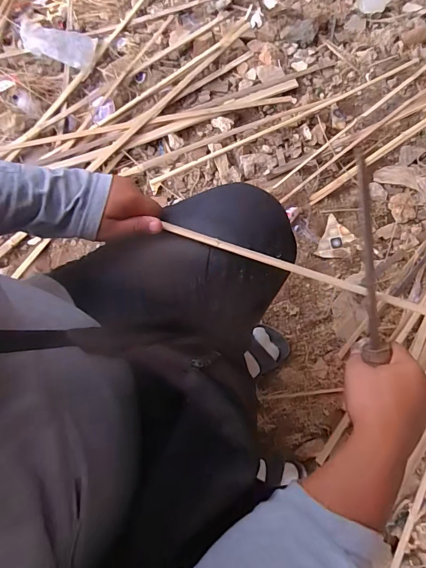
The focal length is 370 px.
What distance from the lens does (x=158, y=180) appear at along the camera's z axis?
893 millimetres

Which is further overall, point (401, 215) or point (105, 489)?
point (401, 215)

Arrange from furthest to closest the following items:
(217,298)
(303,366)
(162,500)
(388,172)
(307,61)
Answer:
1. (307,61)
2. (388,172)
3. (303,366)
4. (217,298)
5. (162,500)

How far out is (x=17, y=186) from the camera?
419mm

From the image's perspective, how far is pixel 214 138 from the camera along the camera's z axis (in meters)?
0.926

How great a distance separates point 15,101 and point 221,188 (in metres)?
0.748

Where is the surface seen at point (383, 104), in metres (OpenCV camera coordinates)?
(0.485, -0.508, 0.959)

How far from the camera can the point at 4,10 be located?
106.2cm

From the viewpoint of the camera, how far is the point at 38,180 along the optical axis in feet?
1.405

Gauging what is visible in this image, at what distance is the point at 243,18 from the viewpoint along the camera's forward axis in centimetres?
106.8

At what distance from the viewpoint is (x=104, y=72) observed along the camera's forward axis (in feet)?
3.213

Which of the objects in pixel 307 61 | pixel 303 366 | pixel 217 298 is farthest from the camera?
pixel 307 61

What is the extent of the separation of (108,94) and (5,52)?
336mm

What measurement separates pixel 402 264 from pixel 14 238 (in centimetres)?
86.4

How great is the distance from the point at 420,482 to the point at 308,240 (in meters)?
0.528

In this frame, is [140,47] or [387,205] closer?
[387,205]

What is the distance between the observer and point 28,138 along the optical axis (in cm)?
92.7

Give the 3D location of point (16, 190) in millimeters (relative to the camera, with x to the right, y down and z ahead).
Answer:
(-205, -104, 418)

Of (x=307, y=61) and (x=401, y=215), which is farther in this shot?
(x=307, y=61)

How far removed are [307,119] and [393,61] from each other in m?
0.347

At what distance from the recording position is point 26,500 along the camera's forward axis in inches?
10.36

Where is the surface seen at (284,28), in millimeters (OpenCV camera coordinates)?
(217, -746, 1010)

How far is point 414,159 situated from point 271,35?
55.2 cm
